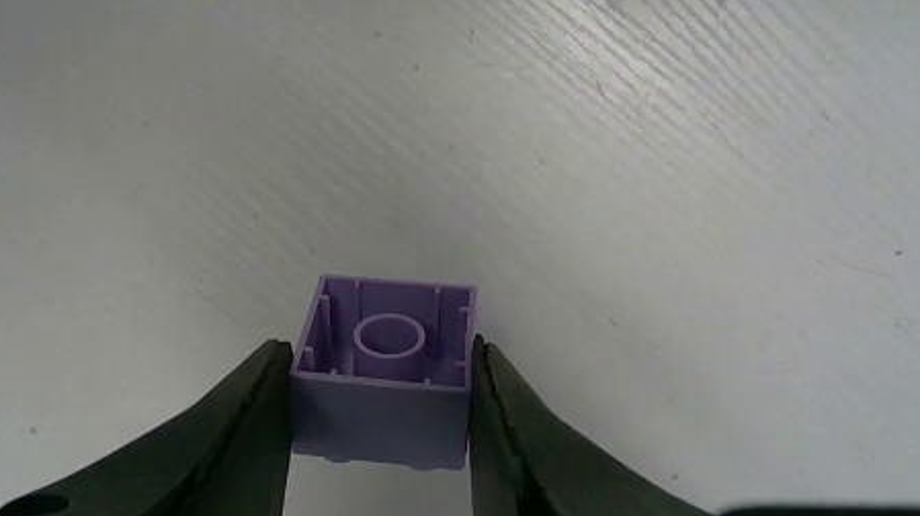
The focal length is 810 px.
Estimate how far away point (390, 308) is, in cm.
15.9
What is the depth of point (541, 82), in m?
0.217
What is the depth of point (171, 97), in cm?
22.9
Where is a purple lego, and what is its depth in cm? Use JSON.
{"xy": [382, 363], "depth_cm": 14.3}
